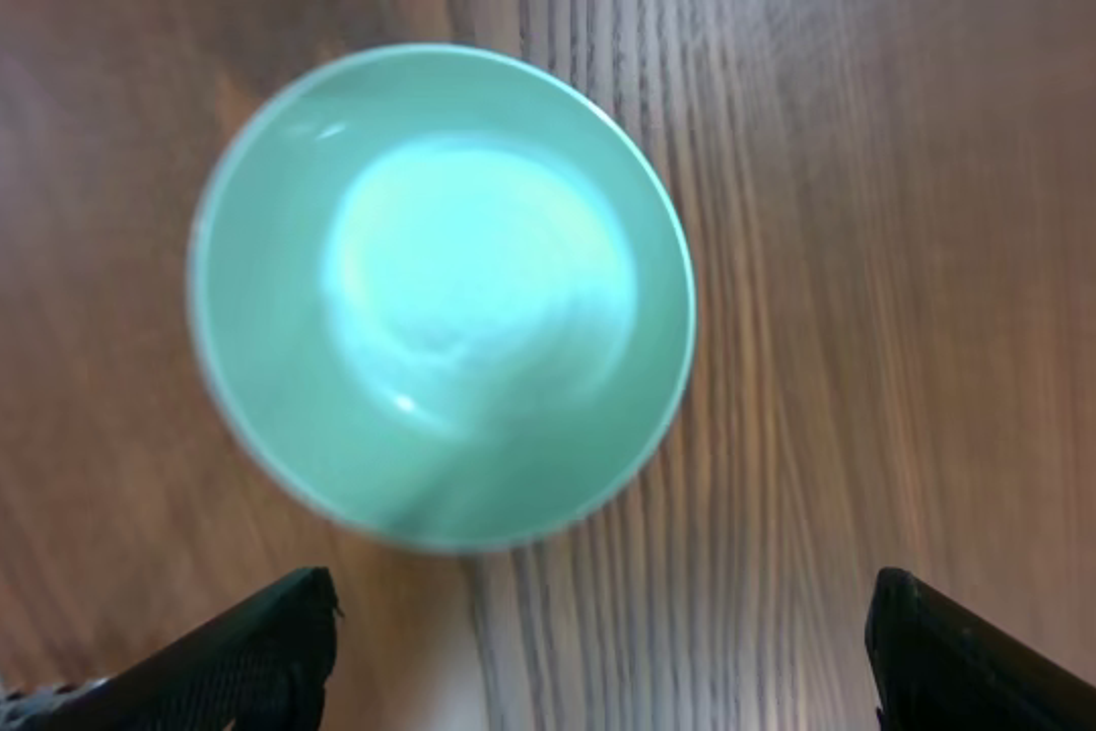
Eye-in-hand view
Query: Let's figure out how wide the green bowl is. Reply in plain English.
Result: Looks like 5.0 inches.
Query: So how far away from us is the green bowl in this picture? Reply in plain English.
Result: 8.0 inches or so.
